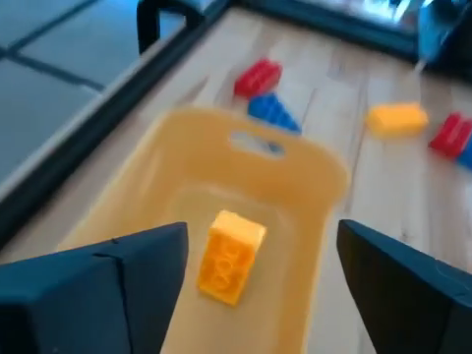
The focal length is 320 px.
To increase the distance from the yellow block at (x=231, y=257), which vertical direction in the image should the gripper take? up
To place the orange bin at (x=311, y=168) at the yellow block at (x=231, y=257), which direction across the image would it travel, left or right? left
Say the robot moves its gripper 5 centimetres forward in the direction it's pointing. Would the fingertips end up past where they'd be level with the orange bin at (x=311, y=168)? no
